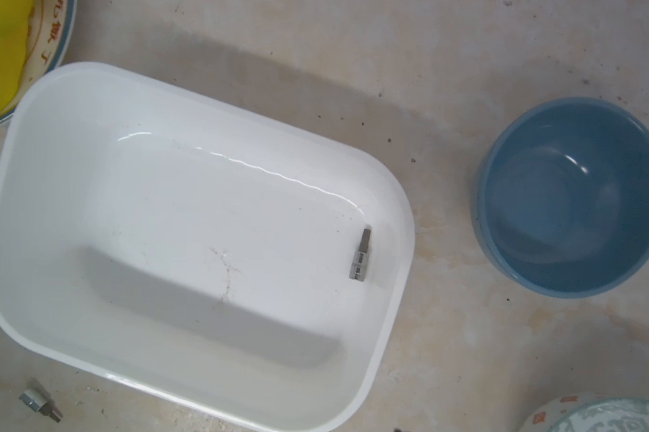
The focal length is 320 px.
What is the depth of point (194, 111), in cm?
20.1
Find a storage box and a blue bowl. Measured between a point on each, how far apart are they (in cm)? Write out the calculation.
Storage box: pixel (9, 191), depth ~ 18.7 cm
Blue bowl: pixel (641, 230), depth ~ 20.6 cm
Difference across the image ~ 38.8 cm
Depth difference = 20.6 - 18.7 = 1.9 cm
Distance = sqrt(difference across the image**2 + depth difference**2) = sqrt(38.8**2 + 1.9**2) = 38.8 cm
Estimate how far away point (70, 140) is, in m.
0.21
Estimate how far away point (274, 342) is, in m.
0.25
